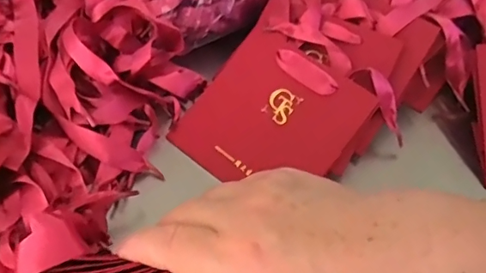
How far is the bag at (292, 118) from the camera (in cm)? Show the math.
Endpoints: (294, 47), (203, 167)
Real size ≈ 13.7 cm
Size in the image = √((294 - 203)² + (167 - 47)²) = 151 px
Focal length ≈ 490 px
Depth = focal length × real size / size in the image = 490 × 13.7 / 151 = 44.5 cm
